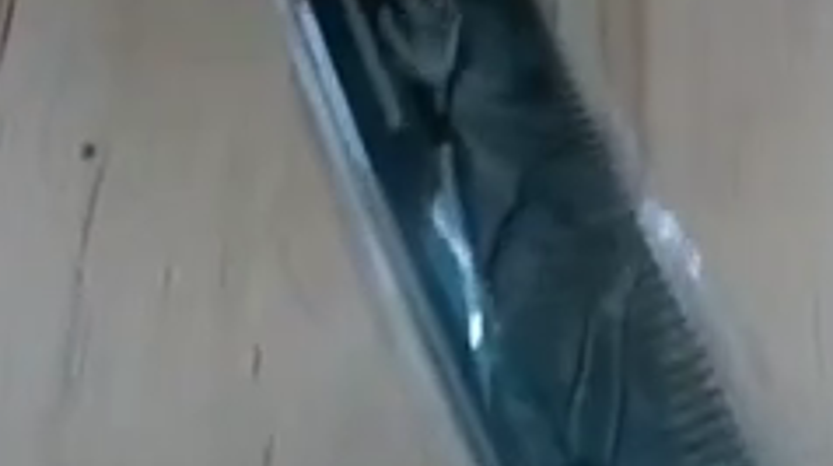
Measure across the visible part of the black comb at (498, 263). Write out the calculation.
True size: about 2.8 cm
Edges: (412, 302), (636, 203)
Size in pixels = sqrt((636 - 412)^2 + (302 - 203)^2) = 245 px
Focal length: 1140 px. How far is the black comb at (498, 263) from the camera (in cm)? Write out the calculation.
Distance from the camera = focal length * true size / size in pixels = 1140 * 2.8 / 245 = 13.0 cm
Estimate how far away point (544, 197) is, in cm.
13.0
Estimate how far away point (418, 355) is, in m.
0.13
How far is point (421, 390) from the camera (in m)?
0.12
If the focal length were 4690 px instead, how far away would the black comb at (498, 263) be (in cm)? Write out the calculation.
Distance from the camera = focal length * true size / size in pixels = 4690 * 2.8 / 245 = 53.6 cm
